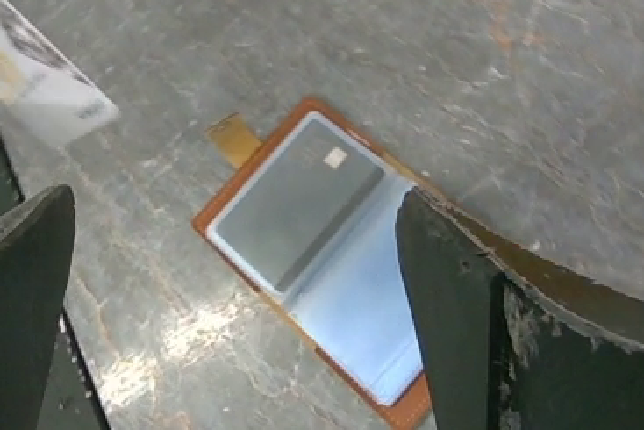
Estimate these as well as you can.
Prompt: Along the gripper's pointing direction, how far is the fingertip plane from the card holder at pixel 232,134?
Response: 17.6 cm

